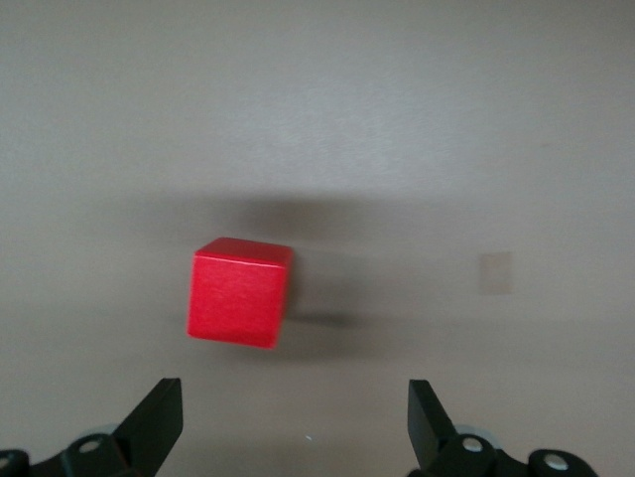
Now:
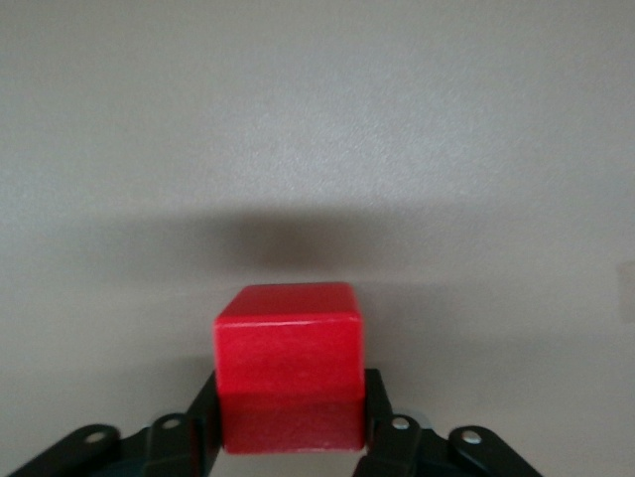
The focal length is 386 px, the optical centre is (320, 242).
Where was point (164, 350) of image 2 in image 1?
[161, 264]
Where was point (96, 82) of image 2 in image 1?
[134, 86]
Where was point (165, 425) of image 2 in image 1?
on the gripper
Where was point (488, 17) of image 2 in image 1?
[388, 74]
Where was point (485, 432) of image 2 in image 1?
on the gripper
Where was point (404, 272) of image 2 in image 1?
[320, 231]
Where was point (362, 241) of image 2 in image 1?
[295, 208]
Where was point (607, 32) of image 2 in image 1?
[461, 93]
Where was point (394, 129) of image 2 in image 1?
[321, 138]
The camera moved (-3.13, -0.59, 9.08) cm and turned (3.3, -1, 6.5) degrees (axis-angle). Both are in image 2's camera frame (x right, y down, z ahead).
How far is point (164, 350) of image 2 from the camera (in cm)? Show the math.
Same point in image 1: (161, 264)
Lens distortion: small
Without the rotation = (161, 264) rotated by (-3.3, 1, -6.5) degrees = (173, 304)
Parallax in y = 304 − 350 = -46 px
Pixels from centre = 304 − 242 = 62 px
Depth = (focal length × move down − pixels from centre × move ahead) ÷ parallax = (386 × (-0.59) − 62 × 9.08) ÷ (-46) = (-227.74 − 562.96) ÷ (-46) = -790.7 ÷ (-46) = 17.2 cm
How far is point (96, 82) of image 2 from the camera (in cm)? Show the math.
Same point in image 1: (134, 86)
Lens distortion: small
Without the rotation = (134, 86) rotated by (-3.3, 1, -6.5) degrees = (131, 133)
Parallax in y = 133 − 82 = 51 px
Pixels from centre = 133 − 242 = -109 px
Depth = (focal length × move down − pixels from centre × move ahead) ÷ parallax = (386 × (-0.59) − (-109) × 9.08) ÷ 51 = (-227.74 − (-989.72)) ÷ 51 = 761.98 ÷ 51 = 14.9 cm
